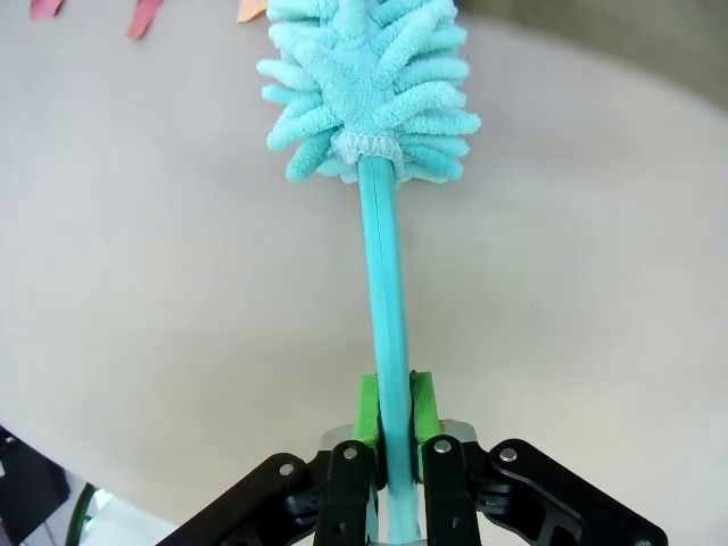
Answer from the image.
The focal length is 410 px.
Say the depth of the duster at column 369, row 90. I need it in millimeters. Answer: Roughly 107 mm
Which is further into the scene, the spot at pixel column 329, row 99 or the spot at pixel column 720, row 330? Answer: The spot at pixel column 720, row 330
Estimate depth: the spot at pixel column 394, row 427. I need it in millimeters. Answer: Roughly 117 mm
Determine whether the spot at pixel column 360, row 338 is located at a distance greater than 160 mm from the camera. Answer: Yes
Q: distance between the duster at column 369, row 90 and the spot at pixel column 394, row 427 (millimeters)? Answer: Roughly 98 mm
